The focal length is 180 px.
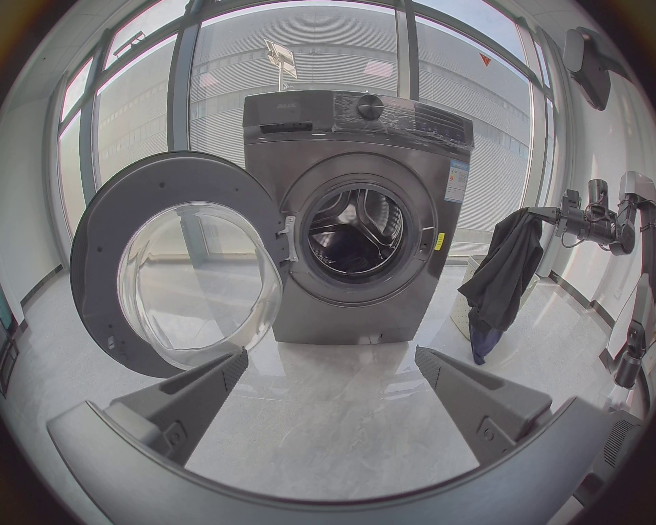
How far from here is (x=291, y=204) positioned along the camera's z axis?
435mm

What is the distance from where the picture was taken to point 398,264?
0.514m

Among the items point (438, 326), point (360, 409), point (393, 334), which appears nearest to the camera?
point (360, 409)

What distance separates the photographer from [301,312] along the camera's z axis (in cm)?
60.0

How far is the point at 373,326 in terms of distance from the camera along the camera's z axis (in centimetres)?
63.7

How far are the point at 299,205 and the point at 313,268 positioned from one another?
0.188m

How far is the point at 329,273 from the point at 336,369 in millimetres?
375

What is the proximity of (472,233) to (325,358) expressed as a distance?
1.619 meters

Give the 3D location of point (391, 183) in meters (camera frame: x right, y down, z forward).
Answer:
(0.159, -0.195, 0.406)

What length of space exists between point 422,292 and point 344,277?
0.277 meters

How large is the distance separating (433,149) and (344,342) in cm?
71.4

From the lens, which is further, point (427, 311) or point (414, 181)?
point (427, 311)

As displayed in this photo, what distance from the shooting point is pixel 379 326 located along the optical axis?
63.7 centimetres

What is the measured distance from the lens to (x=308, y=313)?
60.1 cm

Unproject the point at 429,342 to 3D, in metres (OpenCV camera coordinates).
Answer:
(0.468, 0.371, 0.699)

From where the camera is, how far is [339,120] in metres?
0.323

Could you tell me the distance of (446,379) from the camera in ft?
0.212

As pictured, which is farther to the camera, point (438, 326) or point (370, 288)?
point (438, 326)

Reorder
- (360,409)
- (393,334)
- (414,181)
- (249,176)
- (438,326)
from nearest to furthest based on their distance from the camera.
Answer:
(249,176) → (414,181) → (360,409) → (393,334) → (438,326)

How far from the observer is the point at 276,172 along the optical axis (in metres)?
0.388

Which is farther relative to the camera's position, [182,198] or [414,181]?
[414,181]

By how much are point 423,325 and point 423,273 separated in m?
0.430

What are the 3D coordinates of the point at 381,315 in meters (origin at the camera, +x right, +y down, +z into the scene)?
(0.195, 0.193, 0.608)
